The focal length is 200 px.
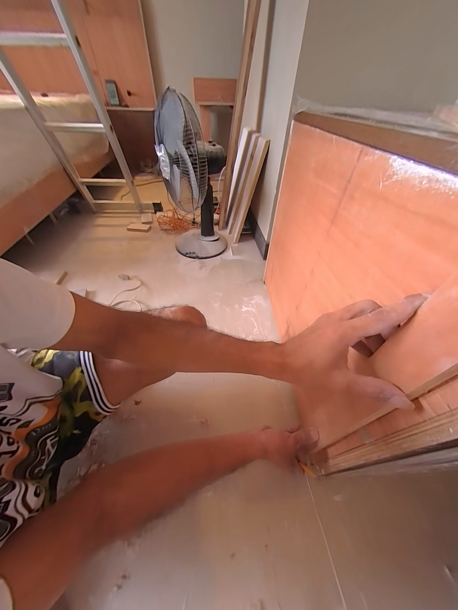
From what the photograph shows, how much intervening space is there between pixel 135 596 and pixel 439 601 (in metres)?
0.534

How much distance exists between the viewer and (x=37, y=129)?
3.074 feet

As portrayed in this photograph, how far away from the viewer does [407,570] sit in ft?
1.248

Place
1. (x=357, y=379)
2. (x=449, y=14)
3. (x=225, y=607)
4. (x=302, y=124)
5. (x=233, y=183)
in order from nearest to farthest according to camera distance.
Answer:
(x=357, y=379), (x=225, y=607), (x=302, y=124), (x=449, y=14), (x=233, y=183)

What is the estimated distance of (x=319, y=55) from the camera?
723 mm

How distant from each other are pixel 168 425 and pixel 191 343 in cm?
38.9

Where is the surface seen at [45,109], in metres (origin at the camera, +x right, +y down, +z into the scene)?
(-0.921, -0.981, 1.017)

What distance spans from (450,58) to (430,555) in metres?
1.389

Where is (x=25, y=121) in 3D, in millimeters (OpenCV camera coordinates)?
(-886, -799, 884)

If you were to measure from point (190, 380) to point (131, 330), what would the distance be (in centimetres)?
38.5

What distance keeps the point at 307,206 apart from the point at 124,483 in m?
0.631

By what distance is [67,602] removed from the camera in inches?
13.27

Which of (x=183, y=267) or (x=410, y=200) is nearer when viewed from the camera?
(x=410, y=200)

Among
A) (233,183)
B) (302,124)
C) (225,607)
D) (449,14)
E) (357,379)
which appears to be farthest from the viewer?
(233,183)

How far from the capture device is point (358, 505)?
0.444 m

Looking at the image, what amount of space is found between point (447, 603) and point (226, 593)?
1.271 feet

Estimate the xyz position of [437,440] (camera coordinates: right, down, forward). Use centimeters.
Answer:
(20.4, 13.3, 19.8)

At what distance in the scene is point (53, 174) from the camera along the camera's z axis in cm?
105.0

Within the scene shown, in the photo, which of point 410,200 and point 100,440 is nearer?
point 410,200

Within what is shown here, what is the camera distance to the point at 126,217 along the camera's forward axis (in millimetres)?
1426

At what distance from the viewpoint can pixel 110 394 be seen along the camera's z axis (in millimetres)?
372

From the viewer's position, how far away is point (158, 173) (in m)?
2.033

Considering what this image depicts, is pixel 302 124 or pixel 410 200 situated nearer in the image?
pixel 410 200
